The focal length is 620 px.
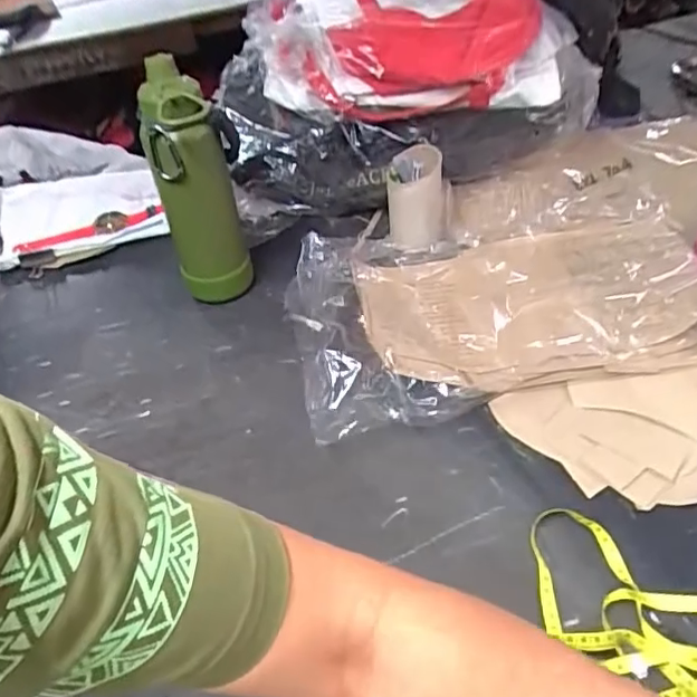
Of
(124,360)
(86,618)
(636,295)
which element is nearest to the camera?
(86,618)

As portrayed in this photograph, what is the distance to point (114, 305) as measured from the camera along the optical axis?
92.0 centimetres

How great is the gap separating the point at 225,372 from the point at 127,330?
201 millimetres

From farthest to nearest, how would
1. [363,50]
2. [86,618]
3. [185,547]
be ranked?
[363,50]
[185,547]
[86,618]

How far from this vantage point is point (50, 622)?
0.226 meters

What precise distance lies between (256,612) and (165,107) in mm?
630

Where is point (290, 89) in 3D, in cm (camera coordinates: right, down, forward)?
(-9.6, -43.1, 103.9)

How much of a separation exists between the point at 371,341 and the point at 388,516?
192mm

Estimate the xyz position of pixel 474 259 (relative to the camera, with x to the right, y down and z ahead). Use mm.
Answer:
(181, -128, 895)

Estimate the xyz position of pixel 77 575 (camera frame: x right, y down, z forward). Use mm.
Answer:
(-98, 83, 226)

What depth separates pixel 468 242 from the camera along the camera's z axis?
896 millimetres

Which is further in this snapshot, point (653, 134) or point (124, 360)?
point (653, 134)

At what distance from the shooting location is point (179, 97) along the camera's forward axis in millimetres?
723

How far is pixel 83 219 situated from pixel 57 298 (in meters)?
0.236

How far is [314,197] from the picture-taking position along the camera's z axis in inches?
40.54

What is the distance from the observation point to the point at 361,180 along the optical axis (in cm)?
105.5

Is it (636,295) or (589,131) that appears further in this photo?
(589,131)

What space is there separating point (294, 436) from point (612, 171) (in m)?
0.680

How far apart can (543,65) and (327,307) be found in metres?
0.515

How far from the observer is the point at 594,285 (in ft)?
2.660

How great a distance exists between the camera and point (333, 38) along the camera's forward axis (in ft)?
3.609

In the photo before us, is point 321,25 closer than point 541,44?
No

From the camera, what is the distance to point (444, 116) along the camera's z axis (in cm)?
94.5
